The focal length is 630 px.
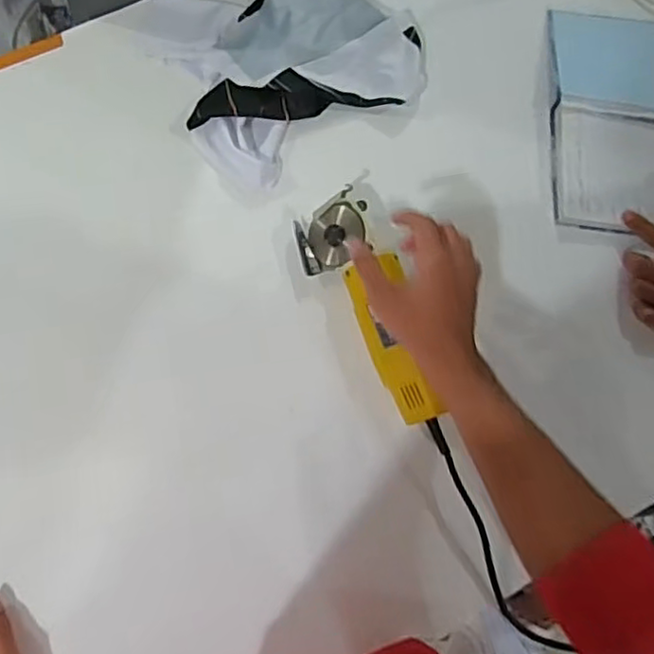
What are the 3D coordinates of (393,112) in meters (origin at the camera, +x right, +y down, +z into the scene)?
(0.077, -0.269, 0.757)

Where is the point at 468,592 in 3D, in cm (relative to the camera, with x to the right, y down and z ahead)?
(11.9, 23.1, 65.3)

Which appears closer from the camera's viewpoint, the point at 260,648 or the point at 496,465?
the point at 496,465

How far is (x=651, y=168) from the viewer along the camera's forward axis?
77.1cm

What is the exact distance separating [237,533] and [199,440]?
3.79 inches

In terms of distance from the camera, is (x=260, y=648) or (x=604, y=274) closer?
(x=260, y=648)

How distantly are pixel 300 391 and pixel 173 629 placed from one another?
251mm

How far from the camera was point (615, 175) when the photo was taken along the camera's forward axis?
0.76 m

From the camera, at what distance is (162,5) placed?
2.482ft

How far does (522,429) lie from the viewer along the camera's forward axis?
0.53 m

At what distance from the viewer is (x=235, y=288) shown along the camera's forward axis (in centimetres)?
70.5

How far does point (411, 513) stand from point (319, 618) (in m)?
0.13

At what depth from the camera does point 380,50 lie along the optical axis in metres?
0.75

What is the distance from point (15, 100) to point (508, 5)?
26.29 inches

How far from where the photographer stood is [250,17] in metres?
0.75

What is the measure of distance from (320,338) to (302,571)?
22.2 centimetres

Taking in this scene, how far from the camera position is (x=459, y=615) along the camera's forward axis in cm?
64.1

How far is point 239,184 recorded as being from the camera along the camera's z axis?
0.71 meters

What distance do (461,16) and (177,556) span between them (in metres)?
0.74

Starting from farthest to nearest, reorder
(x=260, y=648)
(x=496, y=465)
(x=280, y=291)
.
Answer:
(x=280, y=291) → (x=260, y=648) → (x=496, y=465)

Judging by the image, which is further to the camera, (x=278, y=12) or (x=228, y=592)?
(x=278, y=12)

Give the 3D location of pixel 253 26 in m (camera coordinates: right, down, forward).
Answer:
(-0.096, -0.389, 0.746)

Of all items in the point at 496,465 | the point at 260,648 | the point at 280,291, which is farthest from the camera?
the point at 280,291
